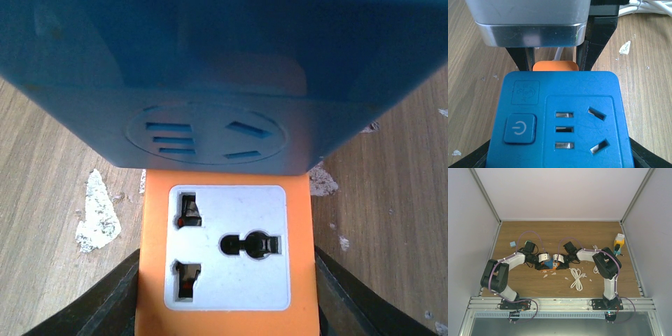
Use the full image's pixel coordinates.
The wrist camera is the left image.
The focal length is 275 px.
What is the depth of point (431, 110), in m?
0.126
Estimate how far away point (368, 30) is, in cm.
3.2
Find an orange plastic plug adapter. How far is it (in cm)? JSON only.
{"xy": [153, 279], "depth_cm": 7.4}
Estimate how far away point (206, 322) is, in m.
0.071
